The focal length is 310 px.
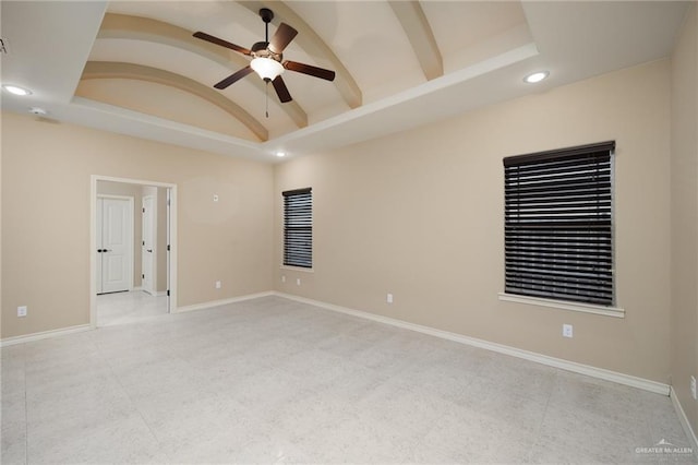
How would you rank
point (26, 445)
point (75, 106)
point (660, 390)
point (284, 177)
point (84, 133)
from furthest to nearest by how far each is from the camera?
point (284, 177)
point (84, 133)
point (75, 106)
point (660, 390)
point (26, 445)

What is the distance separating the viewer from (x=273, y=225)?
6469mm

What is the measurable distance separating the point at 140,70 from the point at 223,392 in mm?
4006

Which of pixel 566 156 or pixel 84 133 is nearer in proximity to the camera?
pixel 566 156

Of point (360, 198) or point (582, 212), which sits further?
point (360, 198)

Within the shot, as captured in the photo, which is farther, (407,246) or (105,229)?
(105,229)

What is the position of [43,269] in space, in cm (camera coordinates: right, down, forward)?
(-388, 46, 388)

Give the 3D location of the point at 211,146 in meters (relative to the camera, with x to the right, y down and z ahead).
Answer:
(-2.33, -1.45, 5.15)

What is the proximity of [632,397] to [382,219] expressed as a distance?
10.2 feet

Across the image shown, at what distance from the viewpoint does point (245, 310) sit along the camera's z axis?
5105 mm

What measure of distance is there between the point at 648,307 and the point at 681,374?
1.85 feet

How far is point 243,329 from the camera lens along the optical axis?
13.6 feet

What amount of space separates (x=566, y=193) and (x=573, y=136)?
1.79 ft

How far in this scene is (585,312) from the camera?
112 inches

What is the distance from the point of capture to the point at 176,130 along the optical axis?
435 centimetres

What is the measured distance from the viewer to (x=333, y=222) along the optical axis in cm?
525

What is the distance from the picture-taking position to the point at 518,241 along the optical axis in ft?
10.7

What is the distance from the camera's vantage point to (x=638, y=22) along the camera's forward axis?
214 centimetres

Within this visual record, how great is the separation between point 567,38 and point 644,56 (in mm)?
790

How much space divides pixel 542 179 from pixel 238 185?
16.3 ft

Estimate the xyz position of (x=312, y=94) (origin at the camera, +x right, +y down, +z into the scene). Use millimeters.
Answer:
(-515, -1944, 4301)

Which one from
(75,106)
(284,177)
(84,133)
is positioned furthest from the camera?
(284,177)

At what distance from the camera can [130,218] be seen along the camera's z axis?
689 cm
